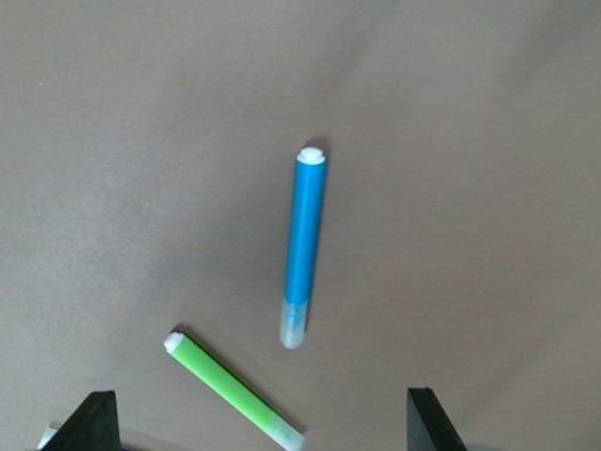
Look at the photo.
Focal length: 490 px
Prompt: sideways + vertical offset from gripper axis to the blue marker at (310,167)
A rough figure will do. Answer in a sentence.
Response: To center the blue marker at (310,167) on the tool axis, the gripper moves 2 cm right and 8 cm up.

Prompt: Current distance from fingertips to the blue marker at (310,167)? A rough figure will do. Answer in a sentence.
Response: From the end effector fingertips to the blue marker at (310,167) it is 13 cm.

